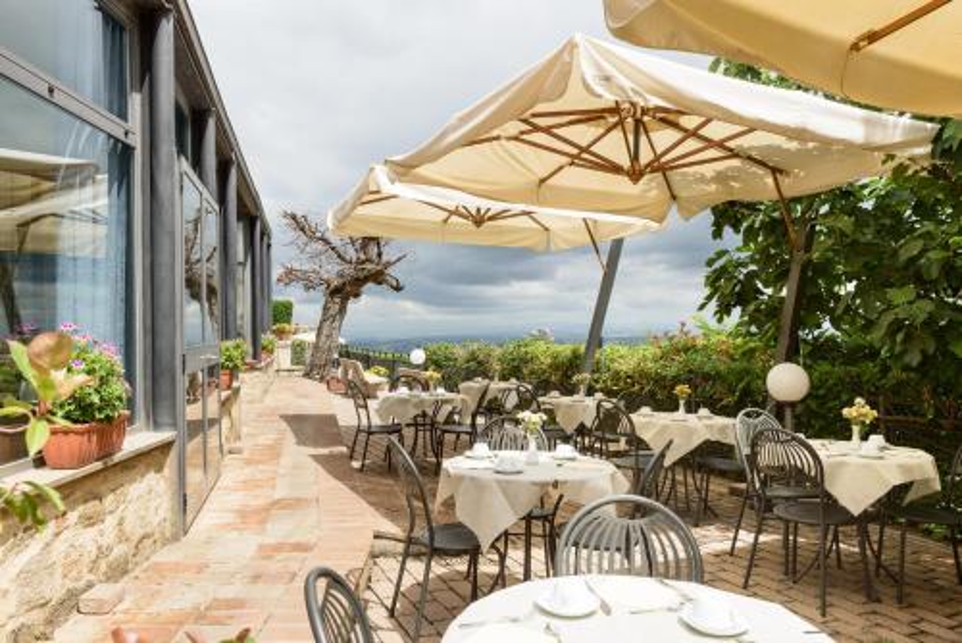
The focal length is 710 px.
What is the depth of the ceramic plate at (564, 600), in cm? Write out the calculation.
Opposite edges: (536, 600), (599, 607)
Actual size ~ 16.8 cm
Size in the image = sqrt((599 - 536)**2 + (607 - 600)**2) = 63 px
Depth = focal length * actual size / size in the image = 710 * 16.8 / 63 = 189.3 cm
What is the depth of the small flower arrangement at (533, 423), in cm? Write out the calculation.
Opposite edges: (516, 417), (547, 417)
Actual size ~ 17.4 cm
Size in the image = 547 - 516 = 31 px
Depth = focal length * actual size / size in the image = 710 * 17.4 / 31 = 398.5 cm
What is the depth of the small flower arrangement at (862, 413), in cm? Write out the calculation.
Opposite edges: (852, 400), (874, 422)
Actual size ~ 19.2 cm
Size in the image = sqrt((874 - 852)**2 + (422 - 400)**2) = 31 px
Depth = focal length * actual size / size in the image = 710 * 19.2 / 31 = 439.7 cm
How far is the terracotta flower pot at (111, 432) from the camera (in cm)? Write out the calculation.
Opposite edges: (129, 411), (97, 459)
Actual size ~ 26.3 cm
Size in the image = sqrt((129 - 97)**2 + (459 - 411)**2) = 58 px
Depth = focal length * actual size / size in the image = 710 * 26.3 / 58 = 321.9 cm
